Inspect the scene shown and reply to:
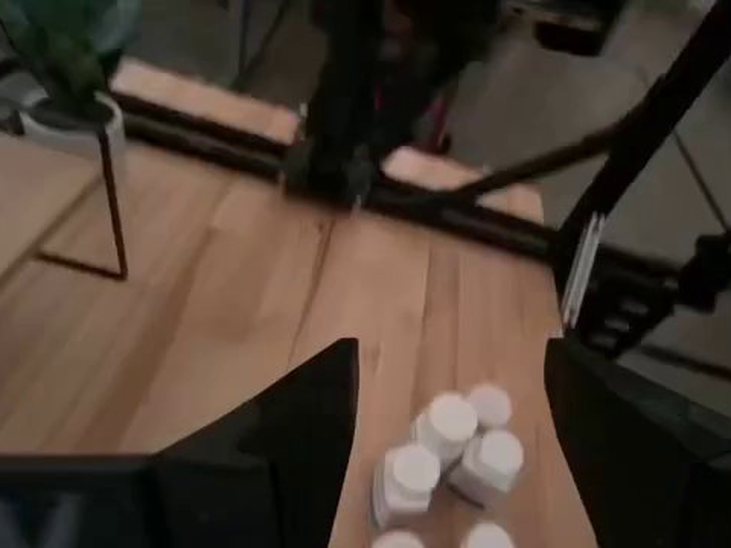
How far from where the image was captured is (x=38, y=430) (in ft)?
1.39

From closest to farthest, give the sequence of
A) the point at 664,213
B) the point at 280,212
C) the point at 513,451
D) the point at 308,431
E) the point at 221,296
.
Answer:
the point at 308,431 → the point at 513,451 → the point at 221,296 → the point at 280,212 → the point at 664,213

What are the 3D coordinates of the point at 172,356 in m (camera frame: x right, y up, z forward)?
(-0.184, -0.080, 0.494)

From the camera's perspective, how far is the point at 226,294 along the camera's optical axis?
0.56m

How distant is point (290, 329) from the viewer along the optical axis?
0.55m

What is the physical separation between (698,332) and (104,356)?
8.231ft

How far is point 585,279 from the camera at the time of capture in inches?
25.89

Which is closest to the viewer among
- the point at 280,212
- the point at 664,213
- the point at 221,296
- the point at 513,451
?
the point at 513,451

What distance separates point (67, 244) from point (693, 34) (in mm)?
732

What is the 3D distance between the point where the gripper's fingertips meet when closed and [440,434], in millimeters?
314

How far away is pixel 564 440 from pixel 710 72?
590mm

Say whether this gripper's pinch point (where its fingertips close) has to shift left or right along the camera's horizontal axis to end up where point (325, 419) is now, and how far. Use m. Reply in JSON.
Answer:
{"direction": "left", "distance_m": 0.027}

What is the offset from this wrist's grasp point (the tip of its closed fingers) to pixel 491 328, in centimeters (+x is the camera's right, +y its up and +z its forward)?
(14.1, -4.9, 51.3)

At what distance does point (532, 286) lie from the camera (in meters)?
0.69

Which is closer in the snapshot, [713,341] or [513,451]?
[513,451]

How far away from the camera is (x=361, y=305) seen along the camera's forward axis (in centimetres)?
59.4

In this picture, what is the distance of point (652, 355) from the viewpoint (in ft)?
6.71

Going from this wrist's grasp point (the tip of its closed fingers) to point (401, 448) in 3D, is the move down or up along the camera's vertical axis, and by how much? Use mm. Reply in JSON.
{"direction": "down", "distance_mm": 120}

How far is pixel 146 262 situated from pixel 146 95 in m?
0.33

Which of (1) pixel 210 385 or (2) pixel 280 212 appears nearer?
(1) pixel 210 385

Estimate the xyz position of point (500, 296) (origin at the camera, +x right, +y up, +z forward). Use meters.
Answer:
(0.186, -0.030, 0.665)

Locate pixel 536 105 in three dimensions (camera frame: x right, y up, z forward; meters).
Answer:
(1.141, 1.120, 3.184)

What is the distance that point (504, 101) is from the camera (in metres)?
3.12

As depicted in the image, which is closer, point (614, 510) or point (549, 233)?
point (614, 510)

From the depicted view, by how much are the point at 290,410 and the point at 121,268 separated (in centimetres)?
52.1

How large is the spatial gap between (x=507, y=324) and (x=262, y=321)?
0.31m

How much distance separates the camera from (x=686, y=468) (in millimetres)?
57
